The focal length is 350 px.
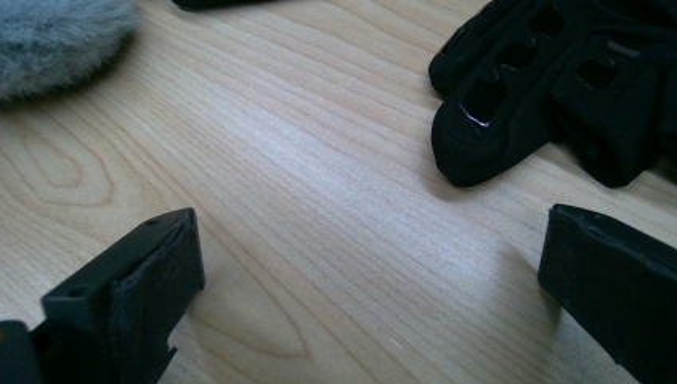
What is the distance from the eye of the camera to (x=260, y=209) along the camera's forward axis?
10.5 cm

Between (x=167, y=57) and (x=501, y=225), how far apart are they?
5.32 inches

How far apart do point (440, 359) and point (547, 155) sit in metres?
0.075

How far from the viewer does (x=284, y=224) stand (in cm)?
10.3

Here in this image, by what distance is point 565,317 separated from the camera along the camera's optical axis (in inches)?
3.60

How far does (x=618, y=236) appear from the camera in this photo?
2.58 inches

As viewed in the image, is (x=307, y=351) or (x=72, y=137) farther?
(x=72, y=137)

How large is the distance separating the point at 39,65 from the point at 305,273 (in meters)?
0.113

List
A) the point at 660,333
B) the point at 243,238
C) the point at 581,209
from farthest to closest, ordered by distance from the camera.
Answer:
the point at 243,238
the point at 581,209
the point at 660,333

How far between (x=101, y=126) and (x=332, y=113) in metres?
0.080

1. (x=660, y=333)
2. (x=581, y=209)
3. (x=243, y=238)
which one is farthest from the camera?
(x=243, y=238)

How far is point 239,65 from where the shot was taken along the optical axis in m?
0.133

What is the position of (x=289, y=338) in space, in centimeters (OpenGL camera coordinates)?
(-1.3, -3.7, -8.9)

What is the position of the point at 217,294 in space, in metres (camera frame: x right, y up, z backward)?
(-0.033, -0.028, -0.094)

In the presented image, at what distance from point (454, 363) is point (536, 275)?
0.034 m

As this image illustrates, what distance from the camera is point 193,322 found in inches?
3.57

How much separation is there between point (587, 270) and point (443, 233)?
3.8 cm

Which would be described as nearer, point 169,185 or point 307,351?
point 307,351

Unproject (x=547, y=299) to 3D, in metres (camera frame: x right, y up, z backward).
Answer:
(0.056, -0.029, -0.093)

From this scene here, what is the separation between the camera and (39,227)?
0.103 m

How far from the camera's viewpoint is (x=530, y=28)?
4.62 inches

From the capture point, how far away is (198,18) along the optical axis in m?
0.146

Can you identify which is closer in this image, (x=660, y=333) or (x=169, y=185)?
(x=660, y=333)
